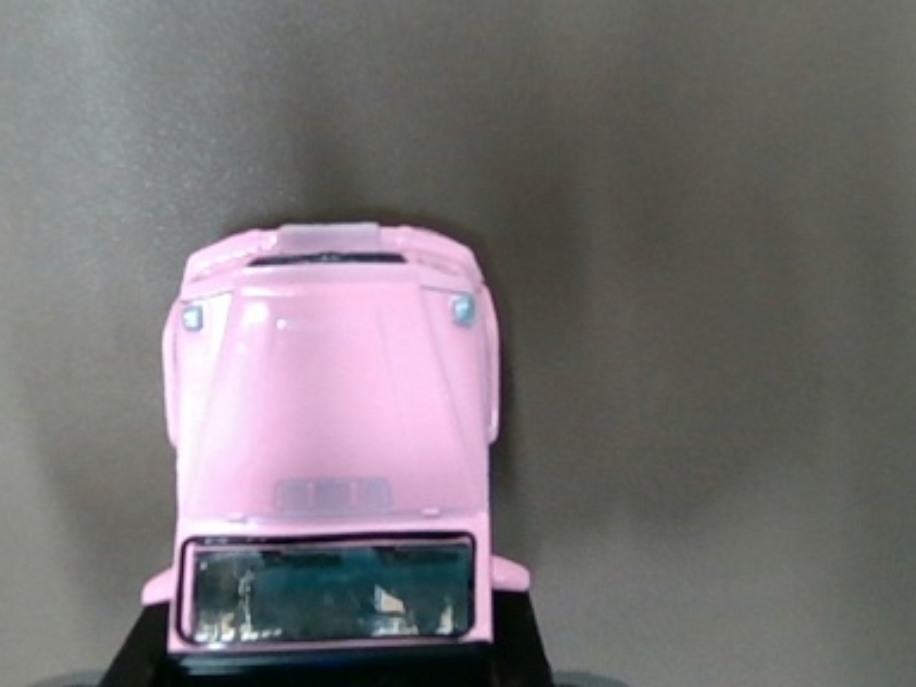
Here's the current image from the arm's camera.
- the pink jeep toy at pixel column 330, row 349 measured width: 44 millimetres
